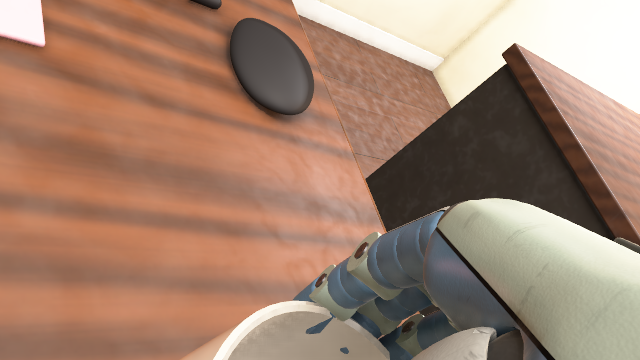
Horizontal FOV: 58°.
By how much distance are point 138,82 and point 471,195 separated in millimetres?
969

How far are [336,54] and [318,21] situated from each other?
183 millimetres

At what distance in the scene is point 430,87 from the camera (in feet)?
9.72

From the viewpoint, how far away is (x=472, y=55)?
9.627ft

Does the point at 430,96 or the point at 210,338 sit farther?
the point at 430,96

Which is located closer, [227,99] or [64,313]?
[64,313]

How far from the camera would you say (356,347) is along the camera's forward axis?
0.583 feet

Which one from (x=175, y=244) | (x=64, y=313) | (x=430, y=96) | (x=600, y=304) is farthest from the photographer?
(x=430, y=96)

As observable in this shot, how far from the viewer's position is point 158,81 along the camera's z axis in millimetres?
475

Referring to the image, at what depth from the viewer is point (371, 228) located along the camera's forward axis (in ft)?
1.81

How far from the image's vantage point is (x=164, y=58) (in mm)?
496

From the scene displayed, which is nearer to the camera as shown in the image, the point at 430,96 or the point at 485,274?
the point at 485,274

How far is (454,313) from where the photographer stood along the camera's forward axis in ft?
0.32

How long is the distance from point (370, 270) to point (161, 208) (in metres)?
0.28

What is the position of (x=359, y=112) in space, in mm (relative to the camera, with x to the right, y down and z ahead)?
(159, -271, 2312)

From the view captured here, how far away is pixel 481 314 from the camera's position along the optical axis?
0.09 metres

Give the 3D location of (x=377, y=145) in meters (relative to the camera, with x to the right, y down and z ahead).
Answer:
(0.225, -0.135, 2.253)

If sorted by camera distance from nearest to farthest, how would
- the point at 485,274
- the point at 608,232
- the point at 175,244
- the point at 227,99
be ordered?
the point at 485,274 < the point at 175,244 < the point at 227,99 < the point at 608,232

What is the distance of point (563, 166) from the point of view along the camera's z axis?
1.15 meters

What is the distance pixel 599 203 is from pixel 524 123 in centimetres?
23.6

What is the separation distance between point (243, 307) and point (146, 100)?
18.1cm

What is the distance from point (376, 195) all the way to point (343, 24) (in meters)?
1.33

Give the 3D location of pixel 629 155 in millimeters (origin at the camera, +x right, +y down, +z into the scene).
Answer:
(719, -57, 1337)
